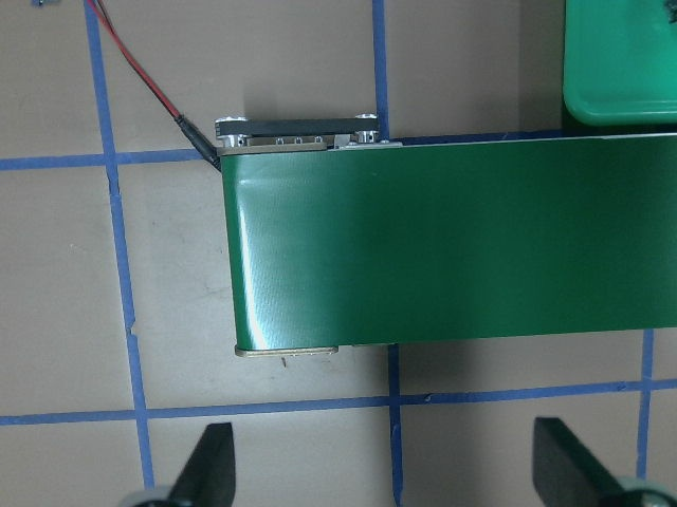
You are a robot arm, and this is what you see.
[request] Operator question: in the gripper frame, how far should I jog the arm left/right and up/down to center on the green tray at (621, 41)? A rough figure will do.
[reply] 22 centimetres to the right, 21 centimetres up
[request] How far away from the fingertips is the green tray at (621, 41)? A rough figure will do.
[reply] 41 centimetres
